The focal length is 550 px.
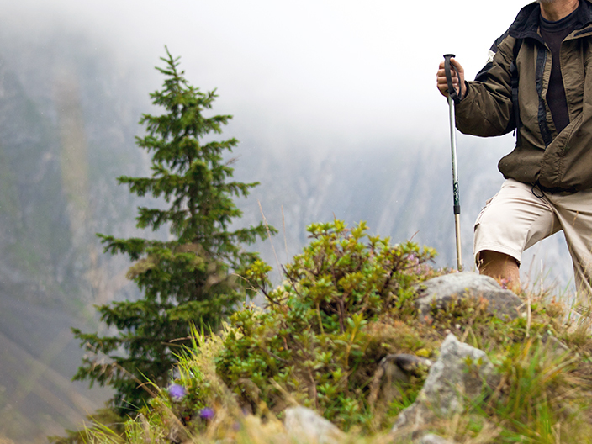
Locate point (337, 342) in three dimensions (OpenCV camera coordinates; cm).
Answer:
(23, 65, 307)

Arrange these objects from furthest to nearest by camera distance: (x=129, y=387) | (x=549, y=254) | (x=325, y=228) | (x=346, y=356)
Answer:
(x=129, y=387)
(x=549, y=254)
(x=325, y=228)
(x=346, y=356)

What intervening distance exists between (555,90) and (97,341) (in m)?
13.4

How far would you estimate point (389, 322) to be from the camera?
3.27 meters

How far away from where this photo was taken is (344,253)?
3.57m

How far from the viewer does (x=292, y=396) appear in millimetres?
2779

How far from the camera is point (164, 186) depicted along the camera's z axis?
16.8m

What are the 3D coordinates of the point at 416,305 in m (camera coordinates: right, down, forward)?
(0.76, 0.53, 3.48)

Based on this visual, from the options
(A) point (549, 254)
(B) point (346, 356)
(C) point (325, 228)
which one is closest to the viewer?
(B) point (346, 356)

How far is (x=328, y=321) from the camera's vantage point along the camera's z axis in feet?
11.1

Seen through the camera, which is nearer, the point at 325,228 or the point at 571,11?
the point at 325,228

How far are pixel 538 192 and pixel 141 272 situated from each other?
480 inches

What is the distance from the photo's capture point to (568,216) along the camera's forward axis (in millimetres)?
4706

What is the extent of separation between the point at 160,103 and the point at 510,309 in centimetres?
1569

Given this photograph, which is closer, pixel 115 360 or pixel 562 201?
pixel 562 201

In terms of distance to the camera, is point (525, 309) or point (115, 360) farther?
point (115, 360)

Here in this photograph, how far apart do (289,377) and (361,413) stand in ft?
1.52

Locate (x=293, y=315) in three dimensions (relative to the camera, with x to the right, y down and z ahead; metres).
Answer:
(0.00, 0.57, 3.44)

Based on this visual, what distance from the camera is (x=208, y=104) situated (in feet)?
58.0

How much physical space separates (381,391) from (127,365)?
13.6 meters

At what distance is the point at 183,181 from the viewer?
16649mm

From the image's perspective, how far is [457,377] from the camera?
2586 millimetres

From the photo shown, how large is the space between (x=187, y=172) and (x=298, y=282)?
13.4 metres
